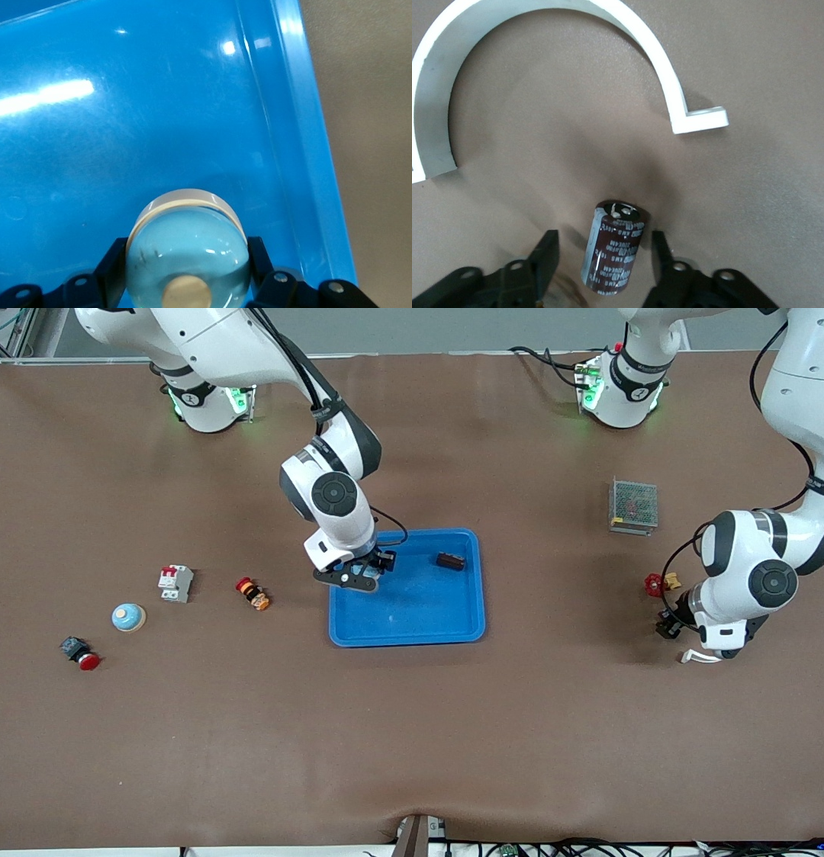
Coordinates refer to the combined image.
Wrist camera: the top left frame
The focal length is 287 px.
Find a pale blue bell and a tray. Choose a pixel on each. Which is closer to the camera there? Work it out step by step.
Pale blue bell: pixel (187, 262), depth ≈ 11.7 cm
Tray: pixel (117, 99), depth ≈ 17.3 cm
Comparison: 11.7 < 17.3
Closer to the camera: pale blue bell
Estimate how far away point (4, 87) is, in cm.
17.3
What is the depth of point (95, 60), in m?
0.17
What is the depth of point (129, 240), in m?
0.14
